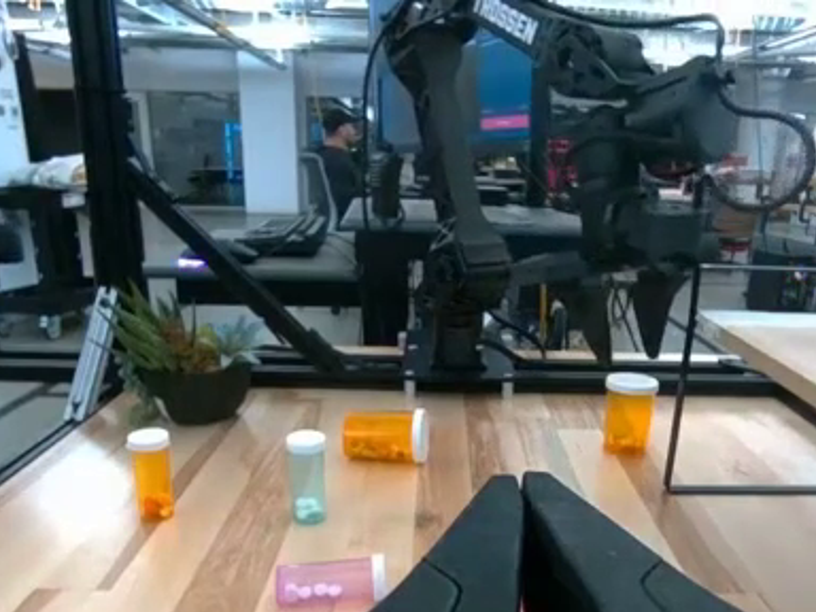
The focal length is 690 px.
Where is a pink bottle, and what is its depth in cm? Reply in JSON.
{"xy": [341, 581], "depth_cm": 42.9}
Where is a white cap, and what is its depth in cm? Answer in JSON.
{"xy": [151, 438], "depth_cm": 50.5}
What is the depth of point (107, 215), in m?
0.69
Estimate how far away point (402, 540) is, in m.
0.50
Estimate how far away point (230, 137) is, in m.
3.79
